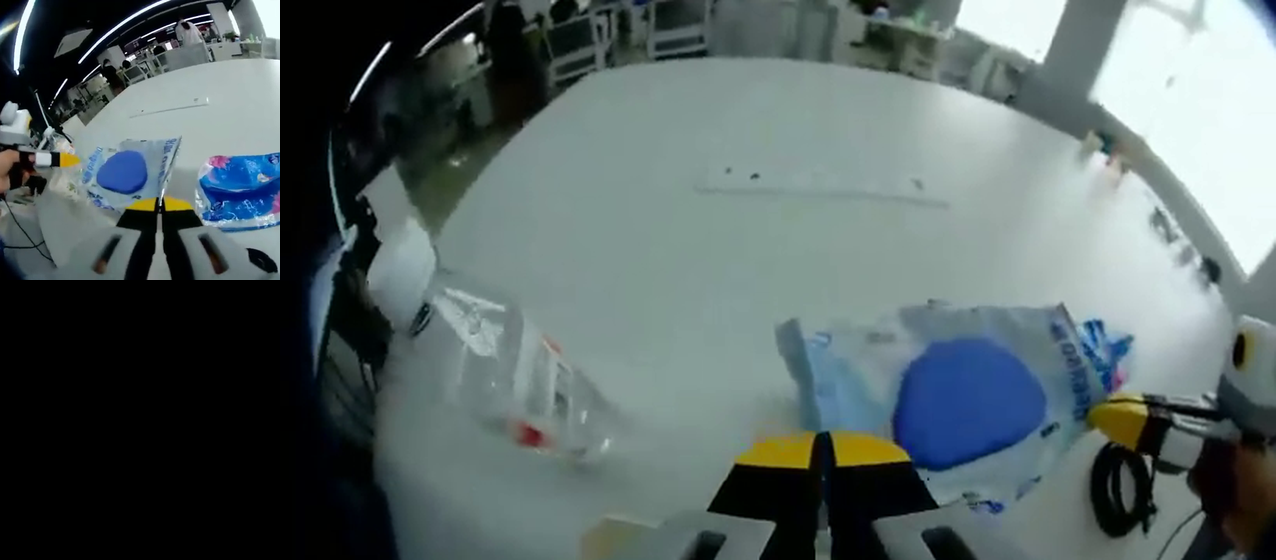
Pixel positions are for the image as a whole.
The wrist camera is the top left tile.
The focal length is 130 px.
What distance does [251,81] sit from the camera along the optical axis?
0.262 m

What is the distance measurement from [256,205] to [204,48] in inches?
46.79

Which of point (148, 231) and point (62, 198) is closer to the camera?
point (148, 231)

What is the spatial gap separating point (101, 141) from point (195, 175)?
37.2 cm

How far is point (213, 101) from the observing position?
0.290 metres

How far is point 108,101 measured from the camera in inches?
171.62

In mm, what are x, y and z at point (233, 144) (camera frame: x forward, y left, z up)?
(170, -159, -8)

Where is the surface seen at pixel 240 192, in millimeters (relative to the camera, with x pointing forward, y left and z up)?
(97, -109, -60)

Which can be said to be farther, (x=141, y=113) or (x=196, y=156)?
(x=141, y=113)

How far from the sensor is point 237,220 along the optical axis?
0.287 ft

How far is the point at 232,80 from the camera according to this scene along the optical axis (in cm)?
32.5

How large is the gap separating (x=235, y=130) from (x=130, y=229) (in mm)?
239

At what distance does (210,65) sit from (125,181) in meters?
0.797

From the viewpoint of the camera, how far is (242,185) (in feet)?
0.321

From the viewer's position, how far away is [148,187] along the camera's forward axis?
13.7cm

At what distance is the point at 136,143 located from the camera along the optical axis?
206 millimetres

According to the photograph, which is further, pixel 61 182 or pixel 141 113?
pixel 141 113
